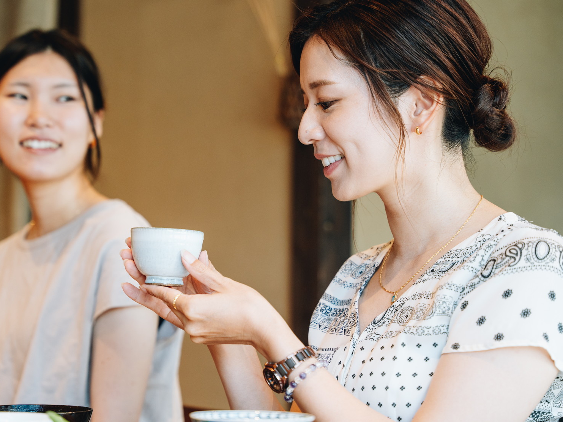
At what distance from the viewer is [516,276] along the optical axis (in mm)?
937

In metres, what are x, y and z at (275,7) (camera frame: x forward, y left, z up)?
(2.61, 0.02, 0.81)

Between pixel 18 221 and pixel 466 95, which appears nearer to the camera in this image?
pixel 466 95

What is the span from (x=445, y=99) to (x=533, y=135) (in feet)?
8.49

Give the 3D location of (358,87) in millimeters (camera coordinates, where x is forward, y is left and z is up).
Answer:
(1151, -135, 217)

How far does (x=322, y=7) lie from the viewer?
4.32ft

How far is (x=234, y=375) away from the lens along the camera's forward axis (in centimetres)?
119

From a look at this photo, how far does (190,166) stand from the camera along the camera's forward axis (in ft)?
9.63

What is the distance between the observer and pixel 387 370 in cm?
104

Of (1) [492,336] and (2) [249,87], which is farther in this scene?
(2) [249,87]

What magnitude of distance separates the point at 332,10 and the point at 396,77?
0.24m

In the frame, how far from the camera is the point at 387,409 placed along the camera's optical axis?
1.02 meters

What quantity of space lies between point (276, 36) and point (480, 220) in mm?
1663

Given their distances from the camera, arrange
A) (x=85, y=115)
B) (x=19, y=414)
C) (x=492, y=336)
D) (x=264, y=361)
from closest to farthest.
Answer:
(x=19, y=414)
(x=492, y=336)
(x=85, y=115)
(x=264, y=361)

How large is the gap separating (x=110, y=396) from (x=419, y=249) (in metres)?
0.76

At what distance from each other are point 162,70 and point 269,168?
33.2 inches

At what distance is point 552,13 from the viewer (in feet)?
12.0

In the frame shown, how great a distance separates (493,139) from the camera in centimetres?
124

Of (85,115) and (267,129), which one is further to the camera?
(267,129)

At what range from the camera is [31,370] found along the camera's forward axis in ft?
5.15

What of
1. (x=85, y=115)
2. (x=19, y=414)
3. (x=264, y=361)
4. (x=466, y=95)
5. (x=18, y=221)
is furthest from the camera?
(x=18, y=221)

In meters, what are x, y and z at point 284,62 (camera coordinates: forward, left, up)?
(2.57, -0.01, 0.58)

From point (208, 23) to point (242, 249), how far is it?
40.3 inches
